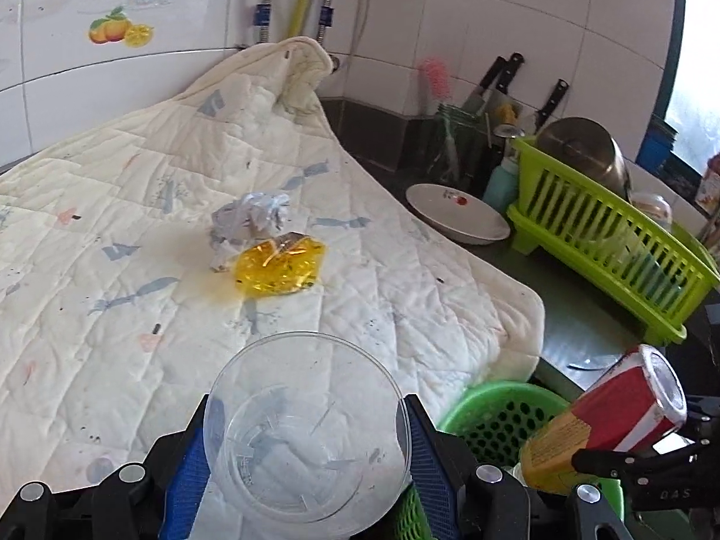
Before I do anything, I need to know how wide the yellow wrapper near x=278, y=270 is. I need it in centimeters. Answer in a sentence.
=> The yellow wrapper near x=278, y=270 has a width of 5.6 cm.
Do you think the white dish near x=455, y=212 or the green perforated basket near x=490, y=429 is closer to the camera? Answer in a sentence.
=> Between the white dish near x=455, y=212 and the green perforated basket near x=490, y=429, the one closer to the camera is the green perforated basket.
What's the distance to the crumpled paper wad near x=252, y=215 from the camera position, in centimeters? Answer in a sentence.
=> The z-distance from the camera to the crumpled paper wad near x=252, y=215 is 35.0 cm.
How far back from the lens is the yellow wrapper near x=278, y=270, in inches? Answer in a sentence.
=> In camera coordinates, the yellow wrapper near x=278, y=270 has a depth of 13.8 in.
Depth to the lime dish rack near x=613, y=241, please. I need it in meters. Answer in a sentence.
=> The depth of the lime dish rack near x=613, y=241 is 0.396 m.
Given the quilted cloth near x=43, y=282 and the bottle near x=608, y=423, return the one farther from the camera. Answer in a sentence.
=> Out of the quilted cloth near x=43, y=282 and the bottle near x=608, y=423, the one further from the camera is the quilted cloth.
